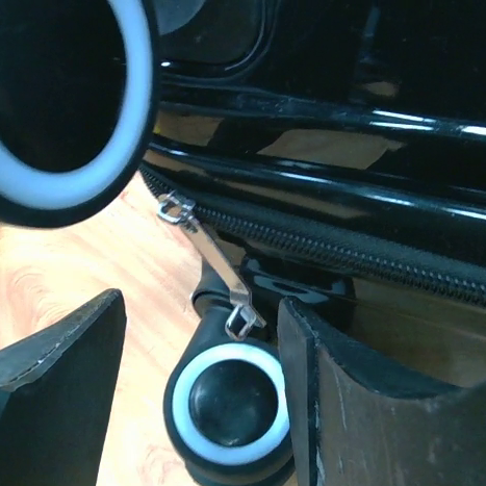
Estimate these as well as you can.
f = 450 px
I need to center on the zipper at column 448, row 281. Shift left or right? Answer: right
